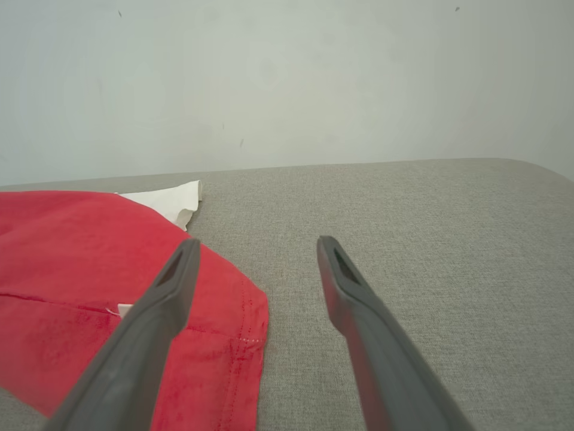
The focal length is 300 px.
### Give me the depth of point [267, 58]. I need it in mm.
About 552 mm.

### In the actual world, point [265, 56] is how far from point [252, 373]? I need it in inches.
About 21.4 in.

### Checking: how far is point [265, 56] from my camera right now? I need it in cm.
About 55.0 cm.

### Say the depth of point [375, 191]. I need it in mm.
About 358 mm.

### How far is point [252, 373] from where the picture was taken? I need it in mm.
About 163 mm.

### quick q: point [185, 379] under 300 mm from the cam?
Yes.

